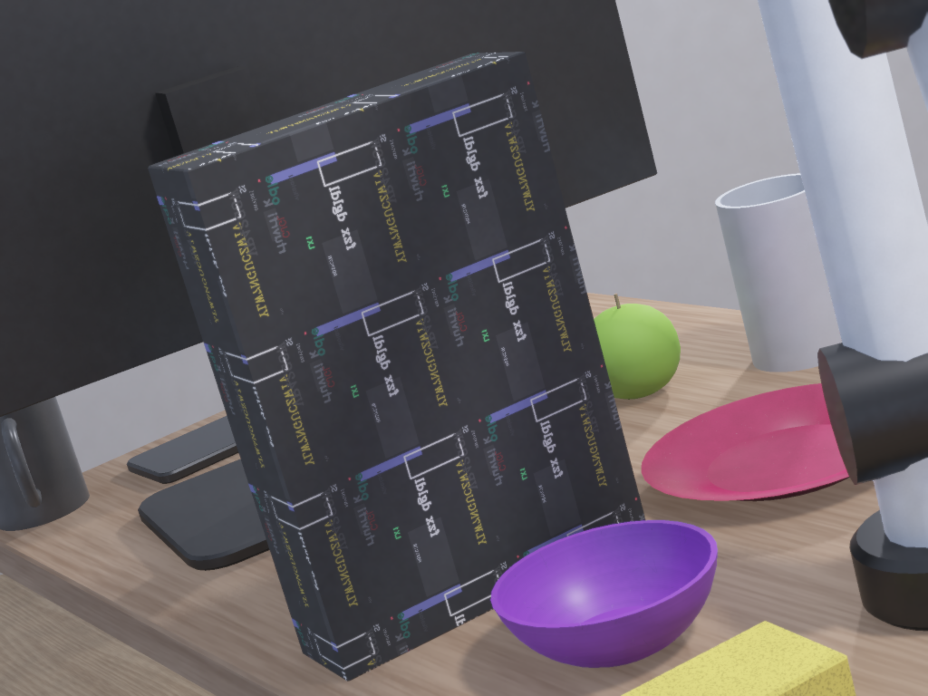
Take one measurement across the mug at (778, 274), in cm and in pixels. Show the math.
True size: about 13.1 cm
Opposite edges: (757, 181), (801, 369)
Apparent size = sqrt((801 - 757)^2 + (369 - 181)^2) = 193 px
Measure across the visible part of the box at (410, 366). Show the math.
True size: about 20.0 cm
Opposite edges: (229, 425), (591, 309)
Apparent size = sqrt((591 - 229)^2 + (425 - 309)^2) = 380 px
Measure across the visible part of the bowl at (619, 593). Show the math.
True size: about 10.1 cm
Opposite edges: (506, 625), (716, 566)
Apparent size = sqrt((716 - 506)^2 + (625 - 566)^2) = 218 px
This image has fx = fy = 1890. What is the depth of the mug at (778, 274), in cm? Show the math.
Distance from the camera = focal length * true size / apparent size = 1890 * 13.1 / 193 = 128.3 cm
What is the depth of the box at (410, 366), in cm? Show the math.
Distance from the camera = focal length * true size / apparent size = 1890 * 20.0 / 380 = 99.5 cm
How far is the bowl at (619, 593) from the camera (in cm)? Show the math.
Distance from the camera = focal length * true size / apparent size = 1890 * 10.1 / 218 = 87.6 cm
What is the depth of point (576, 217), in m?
3.593
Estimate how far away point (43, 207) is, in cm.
116.2
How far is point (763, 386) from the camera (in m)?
1.216
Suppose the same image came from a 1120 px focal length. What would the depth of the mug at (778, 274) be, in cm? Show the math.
Distance from the camera = focal length * true size / apparent size = 1120 * 13.1 / 193 = 76.0 cm
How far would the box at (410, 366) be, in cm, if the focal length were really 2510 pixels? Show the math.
Distance from the camera = focal length * true size / apparent size = 2510 * 20.0 / 380 = 132.1 cm
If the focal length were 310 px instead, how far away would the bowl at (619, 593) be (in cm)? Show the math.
Distance from the camera = focal length * true size / apparent size = 310 * 10.1 / 218 = 14.4 cm
